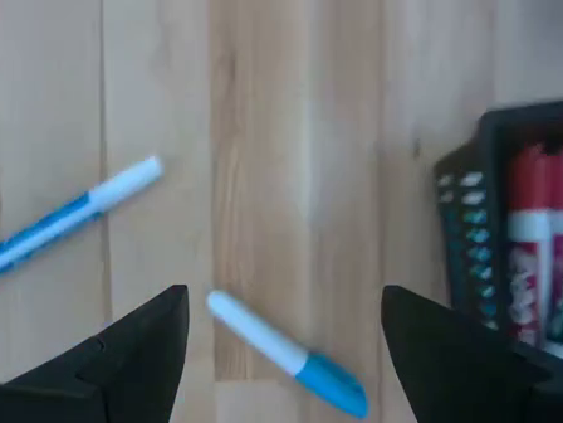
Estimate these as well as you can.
Gust hitting the blue-banded marker at x=6, y=252 on its outward-facing side: would it move left or right in the photo?
1) right 2) left
1)
Is the black bin at x=465, y=227 closer to the image's right edge than to its left edge?
1) yes 2) no
1)
In the camera image, is it false that the light-blue-capped marker at x=285, y=351 isn't on the blue-banded marker at x=6, y=252's right?
1) yes 2) no
1)
Which direction, right or left, would a camera pan that heads toward the black bin at x=465, y=227?
1) right 2) left
1)
